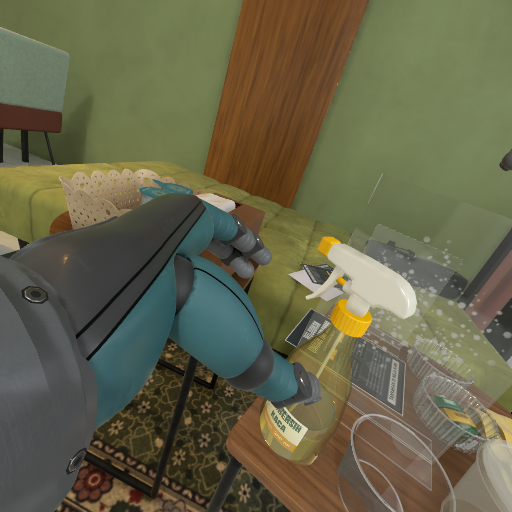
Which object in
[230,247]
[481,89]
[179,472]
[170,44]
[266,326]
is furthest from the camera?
[170,44]

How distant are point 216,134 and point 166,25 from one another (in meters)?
0.683

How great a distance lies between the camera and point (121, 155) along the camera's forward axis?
2.054 metres

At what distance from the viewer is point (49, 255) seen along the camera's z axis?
63 mm

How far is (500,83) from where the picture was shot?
1.371 metres

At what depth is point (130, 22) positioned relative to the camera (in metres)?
1.730

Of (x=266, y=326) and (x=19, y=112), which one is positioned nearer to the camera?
(x=266, y=326)

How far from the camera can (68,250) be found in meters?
0.064

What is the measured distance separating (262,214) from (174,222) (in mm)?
475

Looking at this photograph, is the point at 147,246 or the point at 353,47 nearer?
the point at 147,246

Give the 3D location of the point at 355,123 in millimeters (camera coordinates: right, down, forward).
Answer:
(571, -760, 1591)

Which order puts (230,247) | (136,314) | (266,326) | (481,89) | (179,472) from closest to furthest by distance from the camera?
(136,314)
(230,247)
(179,472)
(266,326)
(481,89)

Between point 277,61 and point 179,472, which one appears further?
point 277,61

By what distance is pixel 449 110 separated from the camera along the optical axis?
145.8 cm

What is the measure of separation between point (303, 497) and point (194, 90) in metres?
2.020

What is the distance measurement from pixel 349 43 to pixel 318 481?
6.043ft

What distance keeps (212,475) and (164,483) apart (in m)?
0.109

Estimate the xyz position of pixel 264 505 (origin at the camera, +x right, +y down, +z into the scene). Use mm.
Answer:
(19, 571, 635)

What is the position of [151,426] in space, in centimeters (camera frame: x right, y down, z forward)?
(-26.7, 43.6, 70.9)

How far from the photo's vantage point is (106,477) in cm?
59.2

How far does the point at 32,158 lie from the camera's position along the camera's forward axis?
2.181 metres

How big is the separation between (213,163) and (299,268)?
46.97 inches

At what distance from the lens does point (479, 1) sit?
1295 millimetres
